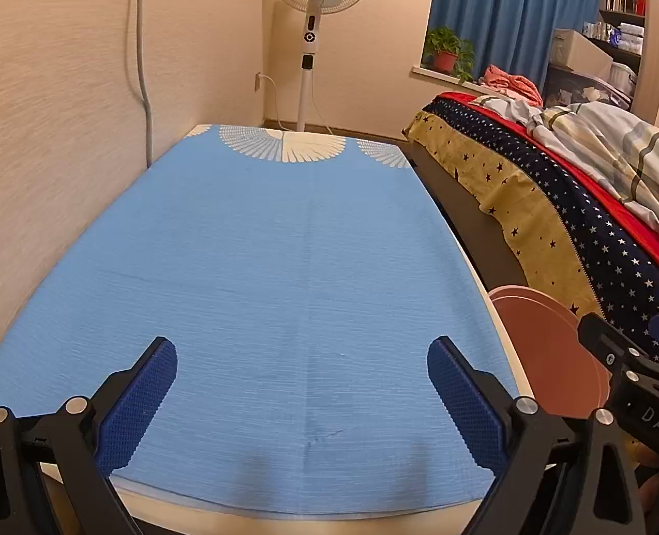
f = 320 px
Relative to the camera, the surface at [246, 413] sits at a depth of 8in.
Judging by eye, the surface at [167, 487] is 6in from the camera.
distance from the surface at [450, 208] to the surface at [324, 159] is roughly 20in
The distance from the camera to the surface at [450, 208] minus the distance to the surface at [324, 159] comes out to 14in.
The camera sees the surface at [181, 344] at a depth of 9in.
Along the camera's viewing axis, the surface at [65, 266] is 10in out.
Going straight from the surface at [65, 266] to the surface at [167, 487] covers 10in.
